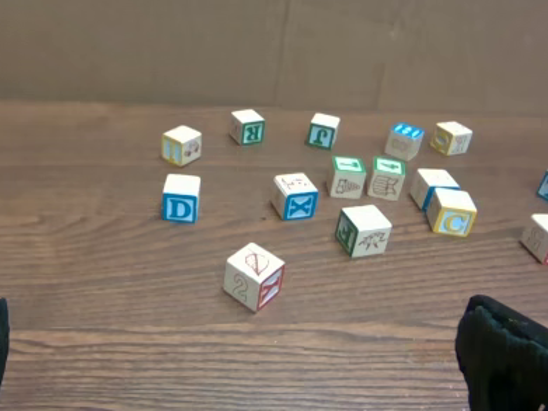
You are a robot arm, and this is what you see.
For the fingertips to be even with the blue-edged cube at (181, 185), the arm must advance 27 cm.
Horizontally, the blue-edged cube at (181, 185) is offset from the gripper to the left.
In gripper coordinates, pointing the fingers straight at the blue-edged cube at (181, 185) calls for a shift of 3 cm left and 12 cm down.
